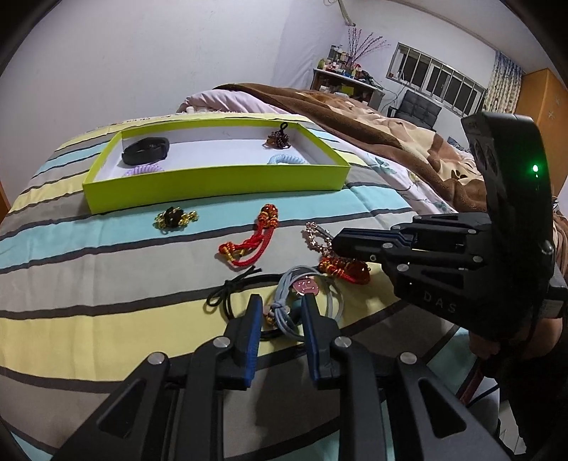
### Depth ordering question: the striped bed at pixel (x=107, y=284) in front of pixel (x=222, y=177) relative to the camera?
Yes

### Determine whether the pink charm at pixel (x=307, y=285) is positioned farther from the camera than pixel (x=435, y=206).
No

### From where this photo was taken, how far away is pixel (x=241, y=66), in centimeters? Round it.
119 centimeters

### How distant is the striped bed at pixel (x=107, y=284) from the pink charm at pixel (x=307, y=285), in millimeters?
141 millimeters

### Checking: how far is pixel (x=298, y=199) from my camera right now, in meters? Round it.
0.22 meters

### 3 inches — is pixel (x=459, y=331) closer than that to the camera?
No

